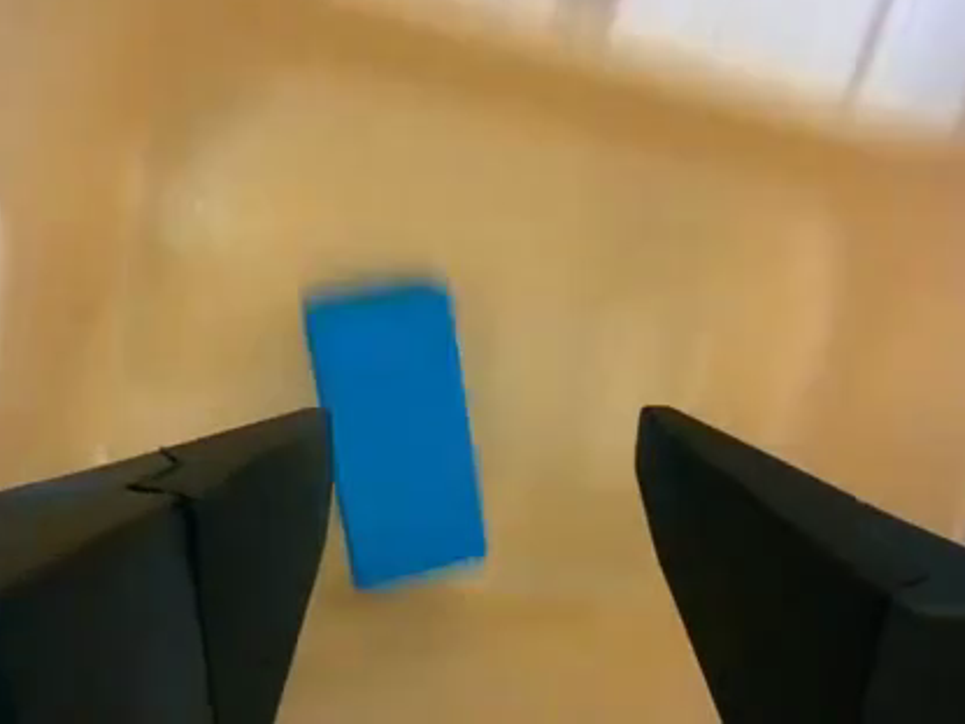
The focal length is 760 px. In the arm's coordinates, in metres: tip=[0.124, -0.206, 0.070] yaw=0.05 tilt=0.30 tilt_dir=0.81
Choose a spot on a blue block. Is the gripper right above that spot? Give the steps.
Blue block: at (396, 434)
Going straight down, the gripper lands at: (409, 366)
Offset right in the picture ~ -0.003 m
Offset up in the picture ~ -0.015 m
Picture right, in the arm's axes = (cos(yaw), sin(yaw)) = (cos(0.05), sin(0.05)) = (0.999, 0.050)
Picture up, in the arm's axes = (-sin(yaw), cos(yaw)) = (-0.050, 0.999)
Move = offset right * picture right + offset up * picture up = -0.003 * (0.999, 0.050) + (-0.015) * (-0.050, 0.999) = (-0.002, -0.015) m
Goal = tip + move = (0.124, -0.206) + (-0.002, -0.015) = (0.122, -0.221) m
Length of the move = sqrt((-0.002)**2 + (-0.015)**2) = 0.015 m
Lined up (within 0.02 m)? 0.015 < 0.02, so yes
